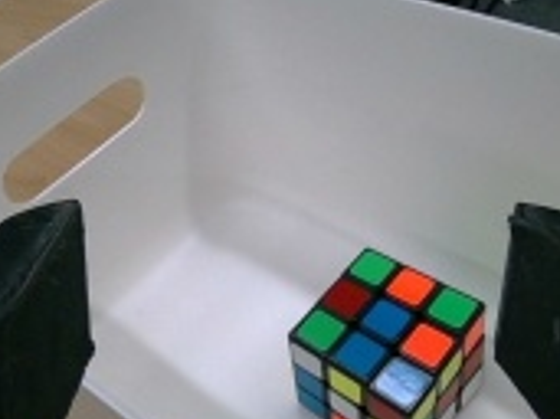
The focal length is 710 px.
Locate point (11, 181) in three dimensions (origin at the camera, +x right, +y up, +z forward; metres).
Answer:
(-0.177, 0.018, 0.461)

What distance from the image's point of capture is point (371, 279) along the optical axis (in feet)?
0.952

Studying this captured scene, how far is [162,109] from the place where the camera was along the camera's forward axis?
1.151 ft

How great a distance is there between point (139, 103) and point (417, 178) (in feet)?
0.819

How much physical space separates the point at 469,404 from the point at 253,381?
97mm

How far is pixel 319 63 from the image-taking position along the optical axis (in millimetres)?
318

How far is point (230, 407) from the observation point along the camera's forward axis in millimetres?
324

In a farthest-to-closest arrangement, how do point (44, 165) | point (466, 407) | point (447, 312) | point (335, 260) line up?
1. point (44, 165)
2. point (335, 260)
3. point (466, 407)
4. point (447, 312)

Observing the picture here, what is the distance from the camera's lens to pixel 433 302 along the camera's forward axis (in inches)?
10.95

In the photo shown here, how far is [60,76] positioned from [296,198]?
14.3 centimetres

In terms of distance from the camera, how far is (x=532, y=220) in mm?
99

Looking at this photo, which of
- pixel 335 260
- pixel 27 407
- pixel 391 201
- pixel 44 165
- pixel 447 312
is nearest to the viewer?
pixel 27 407

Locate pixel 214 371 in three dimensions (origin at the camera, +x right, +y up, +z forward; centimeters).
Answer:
(-3.2, -7.8, 33.8)

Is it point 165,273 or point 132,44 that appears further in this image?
point 165,273

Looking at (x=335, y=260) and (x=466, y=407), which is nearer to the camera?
(x=466, y=407)

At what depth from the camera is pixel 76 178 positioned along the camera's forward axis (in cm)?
32.5

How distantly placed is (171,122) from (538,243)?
11.10 inches

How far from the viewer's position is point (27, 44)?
58.6cm

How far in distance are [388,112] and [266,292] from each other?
0.376 feet

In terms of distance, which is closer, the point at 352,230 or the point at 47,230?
the point at 47,230

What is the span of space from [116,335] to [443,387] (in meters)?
0.170

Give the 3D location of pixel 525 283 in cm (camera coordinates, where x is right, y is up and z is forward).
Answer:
(3.4, -1.0, 10.0)

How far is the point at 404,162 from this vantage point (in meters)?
0.323
